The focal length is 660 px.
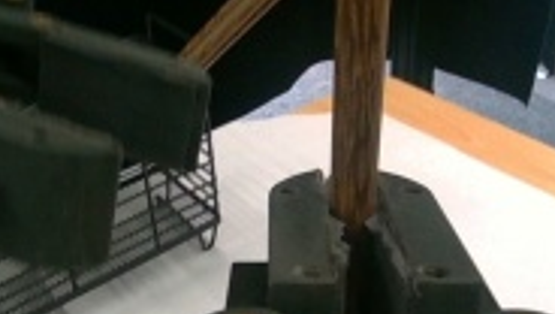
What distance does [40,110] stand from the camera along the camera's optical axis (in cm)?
14.7

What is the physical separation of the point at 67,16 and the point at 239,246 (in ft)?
2.81

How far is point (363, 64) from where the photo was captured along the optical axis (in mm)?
76

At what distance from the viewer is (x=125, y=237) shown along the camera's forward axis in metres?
0.45

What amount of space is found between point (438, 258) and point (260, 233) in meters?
0.39

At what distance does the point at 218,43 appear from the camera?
34.0cm

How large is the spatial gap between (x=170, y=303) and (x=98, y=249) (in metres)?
0.31

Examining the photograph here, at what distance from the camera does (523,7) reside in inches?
55.15

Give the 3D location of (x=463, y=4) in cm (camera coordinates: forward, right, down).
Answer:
(149.4, 42.1, -34.4)

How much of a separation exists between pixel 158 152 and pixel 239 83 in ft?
4.60

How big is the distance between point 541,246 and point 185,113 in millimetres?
354

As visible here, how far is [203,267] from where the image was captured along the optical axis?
0.43 meters

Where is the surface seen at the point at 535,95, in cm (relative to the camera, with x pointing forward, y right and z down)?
(189.3, 74.8, -17.8)

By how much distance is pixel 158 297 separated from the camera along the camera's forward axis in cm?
41.0

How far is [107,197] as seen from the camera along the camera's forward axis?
0.342ft

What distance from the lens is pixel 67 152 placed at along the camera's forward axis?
0.10 metres

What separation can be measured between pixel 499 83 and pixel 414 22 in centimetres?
24.6

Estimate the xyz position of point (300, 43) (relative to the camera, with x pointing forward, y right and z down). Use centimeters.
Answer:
(158.5, 5.5, -26.9)
